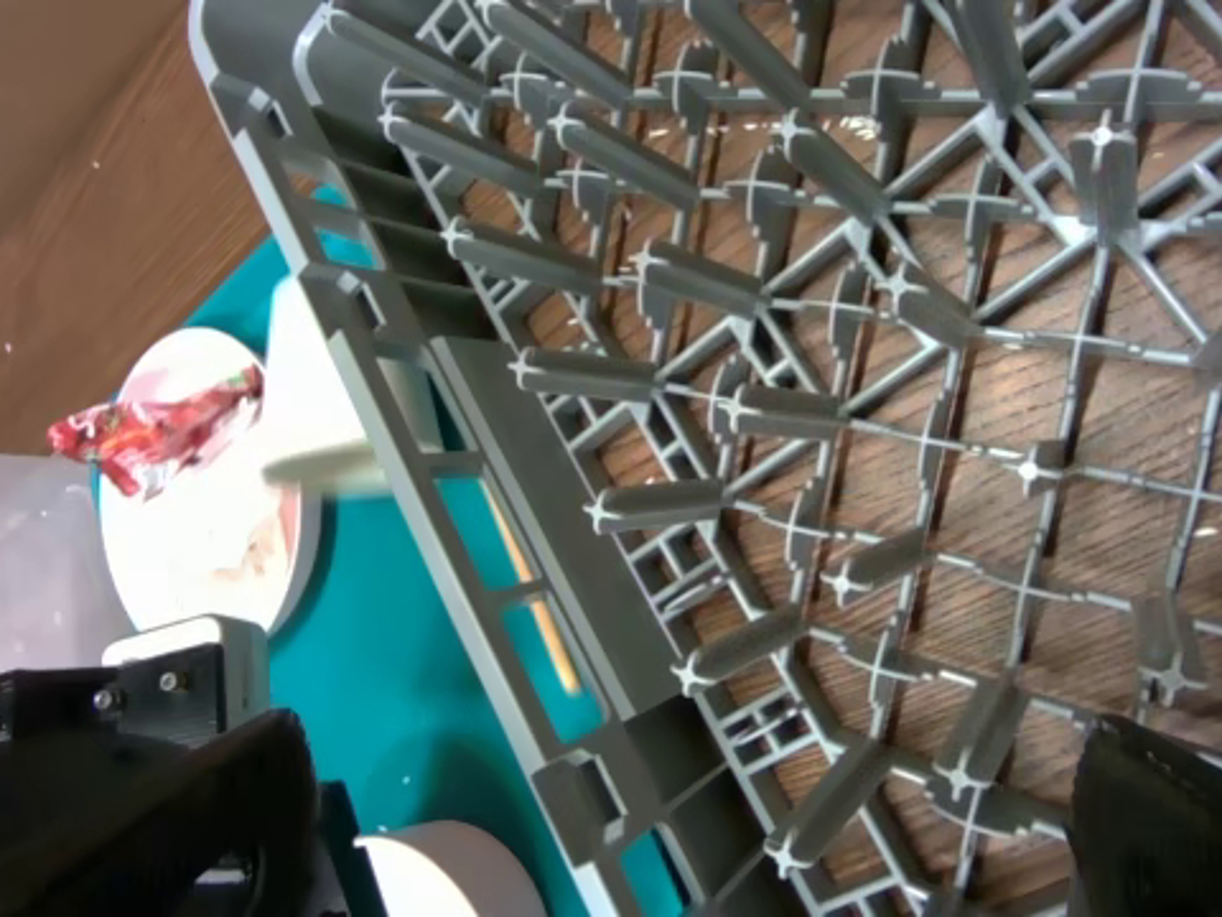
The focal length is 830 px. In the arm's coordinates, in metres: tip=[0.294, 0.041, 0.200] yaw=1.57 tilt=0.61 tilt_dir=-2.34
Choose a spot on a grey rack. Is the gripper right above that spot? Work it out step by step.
Grey rack: at (724, 332)
Going straight down, the gripper lands at: (961, 558)
Offset right in the picture ~ -0.086 m
Offset up in the picture ~ 0.078 m
Picture right, in the arm's axes = (cos(yaw), sin(yaw)) = (cos(1.57), sin(1.57)) = (0.001, 1.000)
Picture up, in the arm's axes = (-sin(yaw), cos(yaw)) = (-1.000, 0.001)
Move = offset right * picture right + offset up * picture up = -0.086 * (0.001, 1.000) + 0.078 * (-1.000, 0.001) = (-0.078, -0.086) m
New position = tip + move = (0.294, 0.041) + (-0.078, -0.086) = (0.216, -0.045) m
Length of the move = sqrt((-0.078)**2 + (-0.086)**2) = 0.116 m
Lined up (within 0.02 m)? 0.116 >= 0.02, so no
